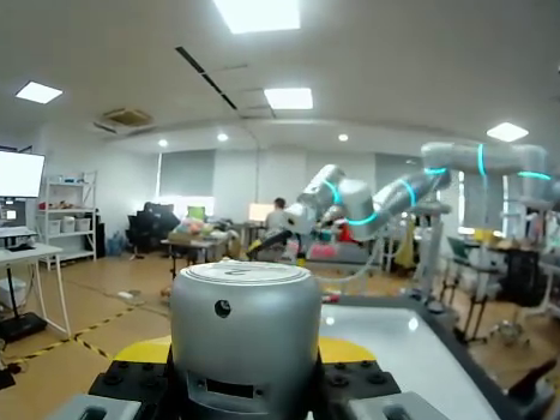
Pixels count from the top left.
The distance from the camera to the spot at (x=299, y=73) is 9 ft.
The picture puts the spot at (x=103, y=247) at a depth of 14 ft.
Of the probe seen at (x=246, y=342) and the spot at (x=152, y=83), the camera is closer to the probe seen at (x=246, y=342).
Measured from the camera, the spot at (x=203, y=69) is 8 ft away.
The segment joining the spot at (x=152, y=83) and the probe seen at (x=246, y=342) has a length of 11 ft.
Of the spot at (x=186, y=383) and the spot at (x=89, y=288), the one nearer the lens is the spot at (x=186, y=383).
